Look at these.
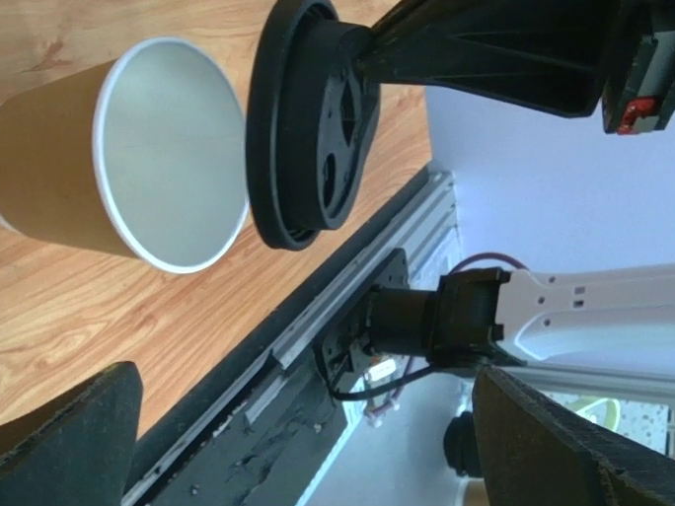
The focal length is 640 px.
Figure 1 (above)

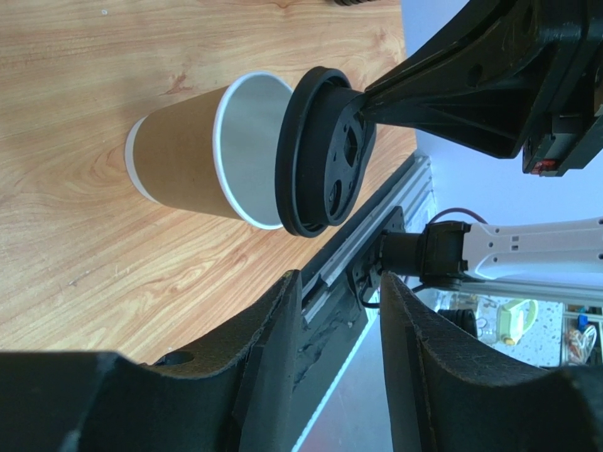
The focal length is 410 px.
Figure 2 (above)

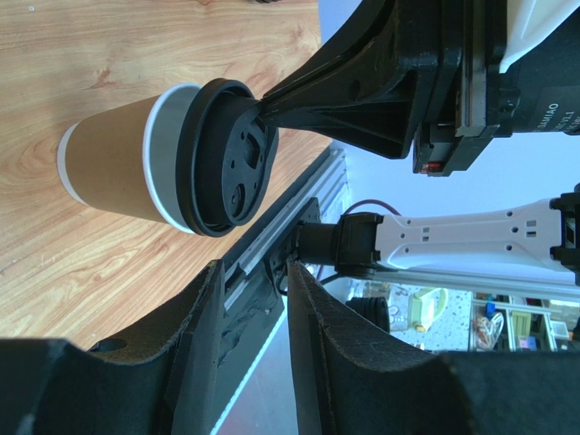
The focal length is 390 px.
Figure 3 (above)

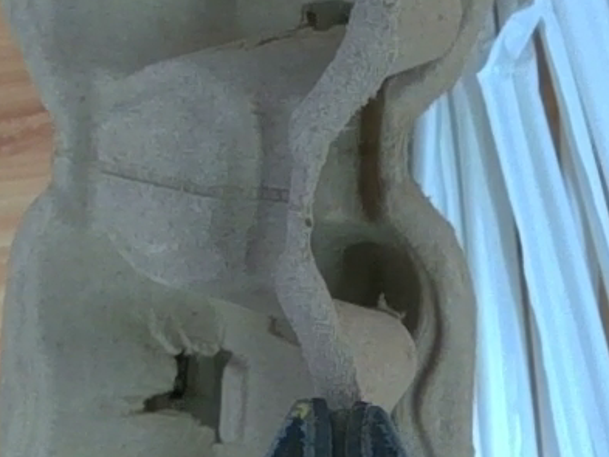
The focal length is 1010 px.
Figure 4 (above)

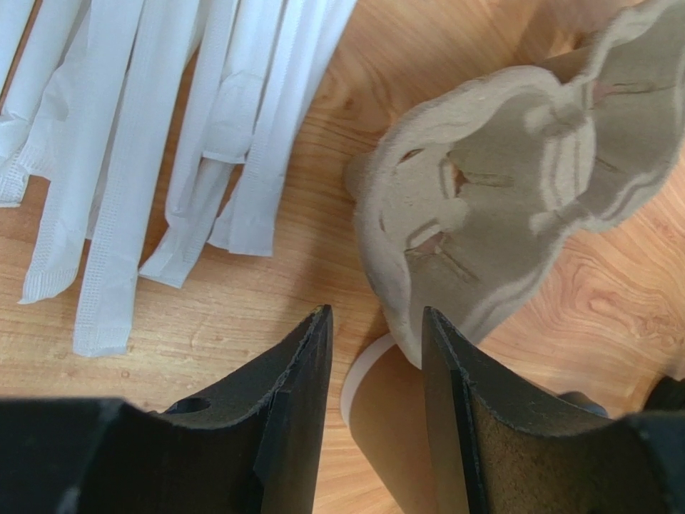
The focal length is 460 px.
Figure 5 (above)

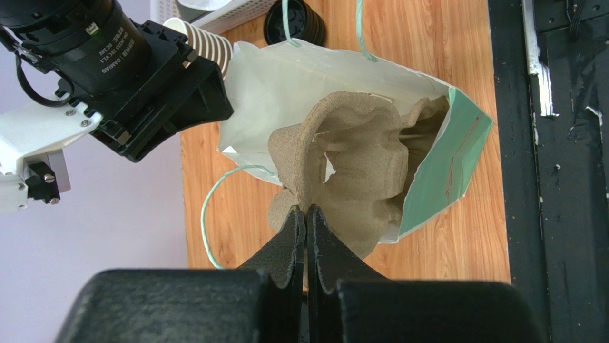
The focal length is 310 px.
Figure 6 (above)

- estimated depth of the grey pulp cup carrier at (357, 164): 0.174m
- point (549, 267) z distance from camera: 0.383m
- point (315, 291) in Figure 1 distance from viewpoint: 0.541m
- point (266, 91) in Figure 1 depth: 0.190m
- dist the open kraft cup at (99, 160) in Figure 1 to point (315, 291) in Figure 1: 0.343m
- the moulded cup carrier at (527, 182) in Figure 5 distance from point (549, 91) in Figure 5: 0.039m
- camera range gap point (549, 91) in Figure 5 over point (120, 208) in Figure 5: 0.028m
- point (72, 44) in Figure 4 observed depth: 0.213m
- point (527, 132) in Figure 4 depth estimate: 0.303m
